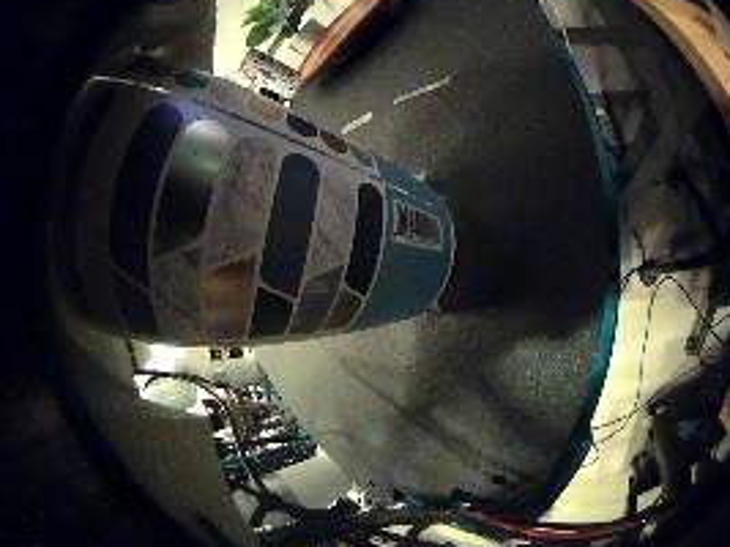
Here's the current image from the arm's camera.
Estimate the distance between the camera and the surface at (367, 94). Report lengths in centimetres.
Approximately 16.0 cm.
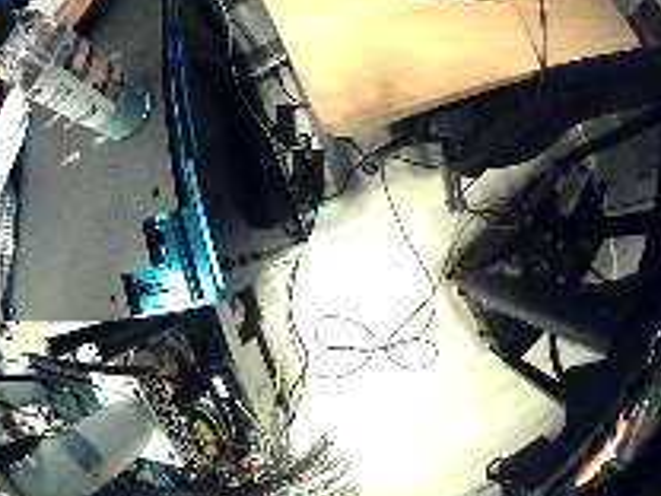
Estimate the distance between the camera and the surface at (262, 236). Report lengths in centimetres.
Approximately 39.6 cm.
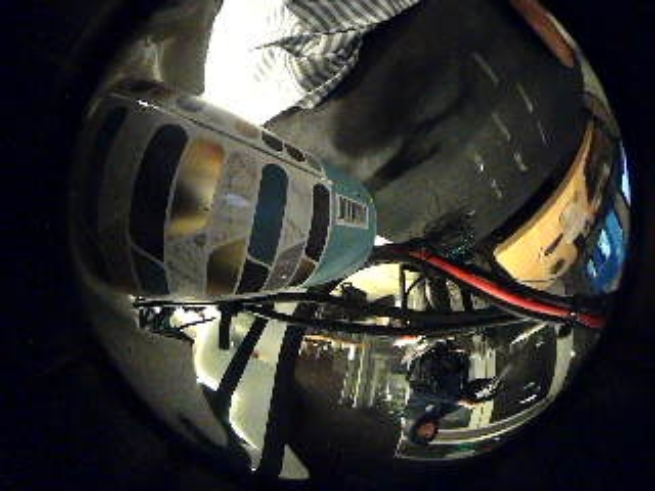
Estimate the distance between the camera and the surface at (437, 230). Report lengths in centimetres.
Approximately 27.1 cm.
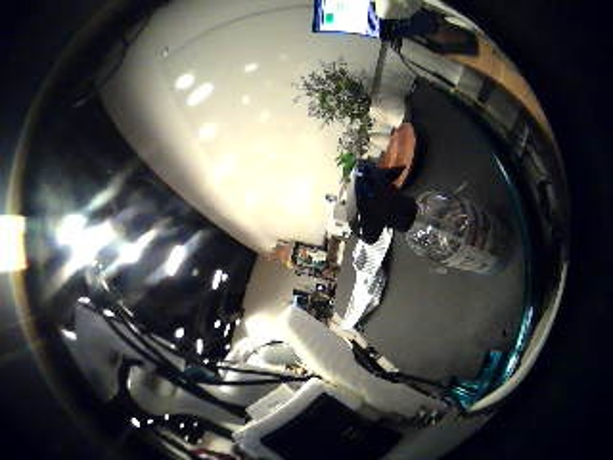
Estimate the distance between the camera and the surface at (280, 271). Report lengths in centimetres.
Approximately 584.2 cm.
